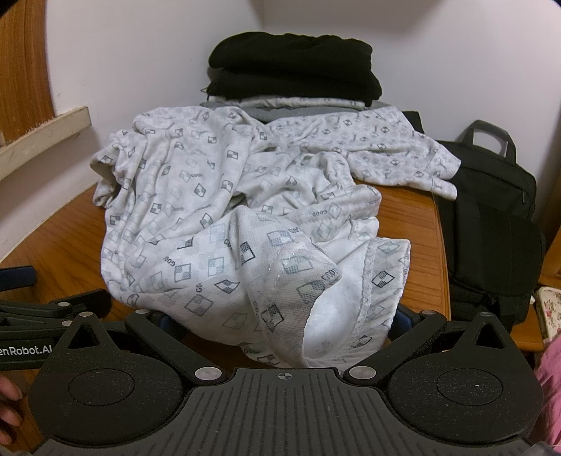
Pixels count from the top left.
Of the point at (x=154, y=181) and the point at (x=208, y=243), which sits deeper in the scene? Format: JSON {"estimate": "point at (x=154, y=181)"}
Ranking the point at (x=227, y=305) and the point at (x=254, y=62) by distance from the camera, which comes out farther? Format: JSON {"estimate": "point at (x=254, y=62)"}
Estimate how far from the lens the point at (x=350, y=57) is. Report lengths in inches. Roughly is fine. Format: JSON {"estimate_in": 14}
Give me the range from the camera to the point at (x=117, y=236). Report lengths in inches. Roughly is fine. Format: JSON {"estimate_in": 7}
